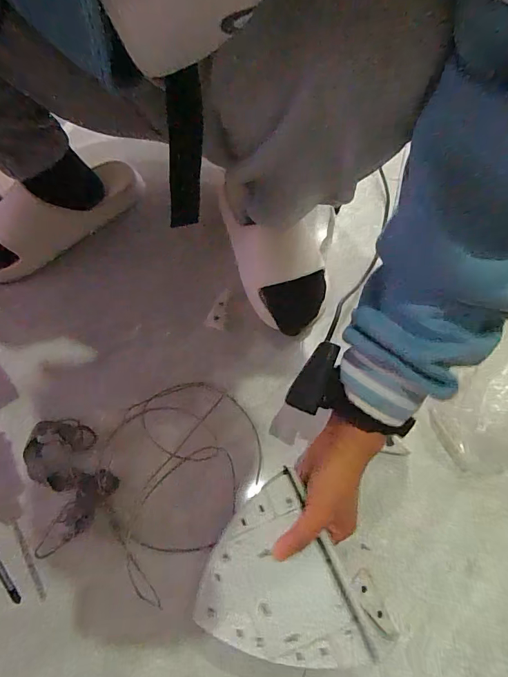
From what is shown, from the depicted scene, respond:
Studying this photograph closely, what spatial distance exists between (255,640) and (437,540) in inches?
8.77

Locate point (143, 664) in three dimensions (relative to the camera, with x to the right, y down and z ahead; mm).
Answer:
(-107, 309, 367)

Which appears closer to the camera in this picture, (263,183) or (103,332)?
(263,183)

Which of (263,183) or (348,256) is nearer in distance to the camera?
(263,183)

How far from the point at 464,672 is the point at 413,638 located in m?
0.054

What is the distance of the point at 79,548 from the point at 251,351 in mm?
288

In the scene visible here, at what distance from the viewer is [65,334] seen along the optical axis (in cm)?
52.0

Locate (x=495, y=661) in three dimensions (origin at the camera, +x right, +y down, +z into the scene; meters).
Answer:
(0.229, 0.311, 0.396)

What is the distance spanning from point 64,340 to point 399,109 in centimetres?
47.0

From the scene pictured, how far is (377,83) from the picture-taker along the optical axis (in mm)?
220

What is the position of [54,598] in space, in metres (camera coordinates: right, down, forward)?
(-0.202, 0.260, 0.380)

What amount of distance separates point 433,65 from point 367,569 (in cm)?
42.8

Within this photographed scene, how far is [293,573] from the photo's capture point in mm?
341

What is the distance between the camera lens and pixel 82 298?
54.7 centimetres

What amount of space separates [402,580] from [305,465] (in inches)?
6.69

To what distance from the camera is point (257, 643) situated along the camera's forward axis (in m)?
0.335

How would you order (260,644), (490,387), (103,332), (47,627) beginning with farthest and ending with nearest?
(103,332), (490,387), (47,627), (260,644)

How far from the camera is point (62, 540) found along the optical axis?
39.0cm

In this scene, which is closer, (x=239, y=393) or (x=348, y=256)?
(x=239, y=393)

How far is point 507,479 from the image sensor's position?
463mm

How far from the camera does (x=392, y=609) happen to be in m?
0.399

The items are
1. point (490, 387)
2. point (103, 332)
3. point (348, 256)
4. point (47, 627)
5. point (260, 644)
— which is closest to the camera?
point (260, 644)

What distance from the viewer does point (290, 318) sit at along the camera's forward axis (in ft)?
1.643
